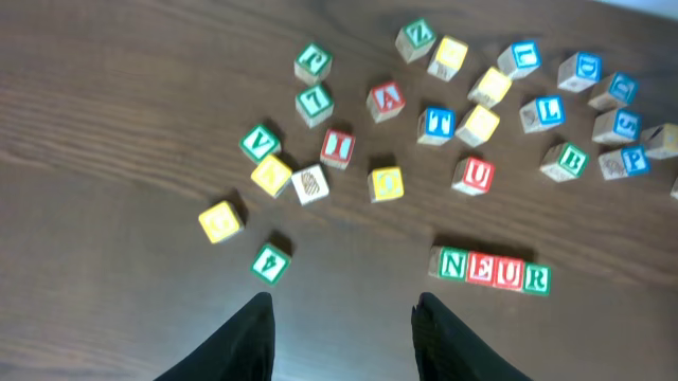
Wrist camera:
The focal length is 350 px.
An arm moving in from the image's right side grabs the first object it reaches horizontally. Which is it, the yellow cube located at x=271, y=175 or the yellow-faced cube located at x=385, y=179?
=> the yellow-faced cube
In a mirror-image copy of this photo, is the yellow cube located at x=271, y=175 to the left or right of the yellow-faced cube located at x=385, y=179?
=> right
